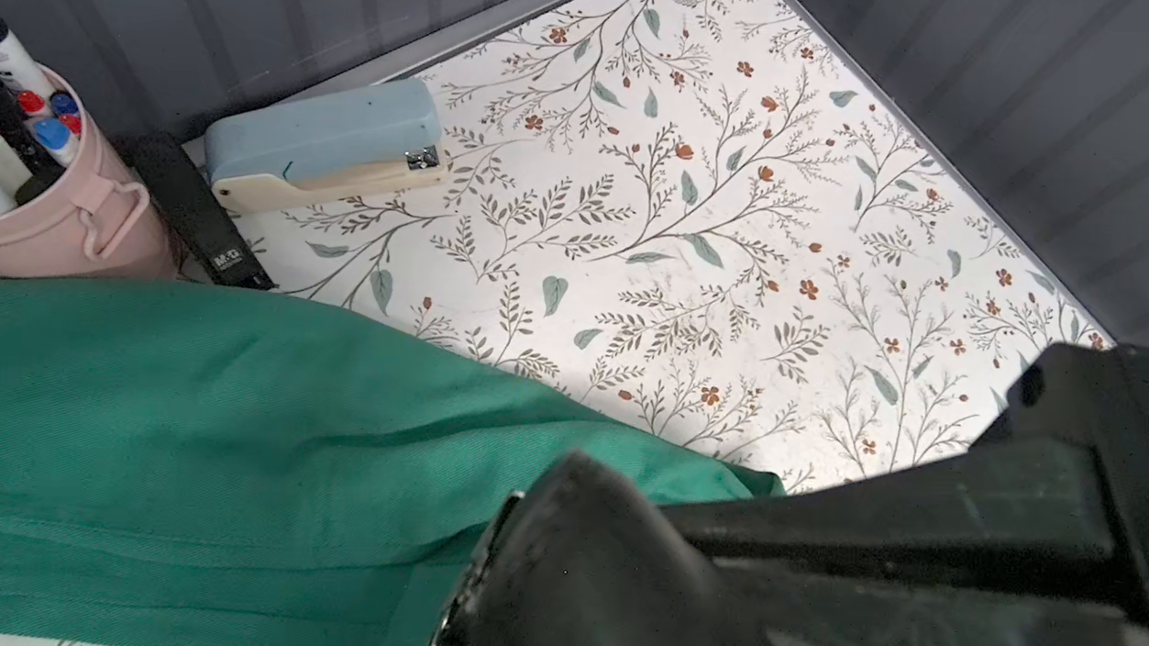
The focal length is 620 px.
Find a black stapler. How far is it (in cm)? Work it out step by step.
Position in the image: (207, 218)
Edge pixels: (140, 135), (240, 286)
Size in the image = sqrt((240 - 140)**2 + (286 - 135)**2) = 181 px
True size ~ 10.3 cm
Distance from the camera = focal length * true size / size in the image = 620 * 10.3 / 181 = 35.3 cm
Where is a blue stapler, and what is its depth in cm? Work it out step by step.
Position in the image: (322, 145)
Edge pixels: (206, 167), (442, 128)
Size in the image = sqrt((442 - 206)**2 + (167 - 128)**2) = 239 px
True size ~ 14.5 cm
Distance from the camera = focal length * true size / size in the image = 620 * 14.5 / 239 = 37.6 cm
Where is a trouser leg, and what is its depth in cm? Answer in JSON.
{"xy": [111, 448], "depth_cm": 34.1}
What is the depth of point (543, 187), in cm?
48.0
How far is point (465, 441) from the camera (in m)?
0.357
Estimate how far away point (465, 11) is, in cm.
53.9
